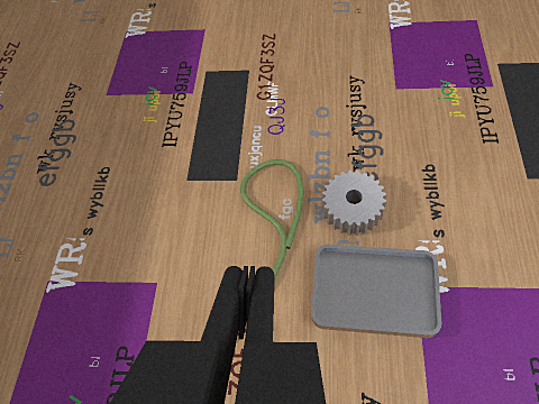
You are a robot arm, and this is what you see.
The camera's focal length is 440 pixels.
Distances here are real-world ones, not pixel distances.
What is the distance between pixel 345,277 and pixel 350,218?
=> 5.3 centimetres
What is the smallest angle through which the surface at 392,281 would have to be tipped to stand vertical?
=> 90 degrees
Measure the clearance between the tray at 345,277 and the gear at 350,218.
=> 1.5 centimetres
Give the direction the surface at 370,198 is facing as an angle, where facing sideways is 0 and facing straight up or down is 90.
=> 90 degrees
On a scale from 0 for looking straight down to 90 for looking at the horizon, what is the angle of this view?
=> 30 degrees
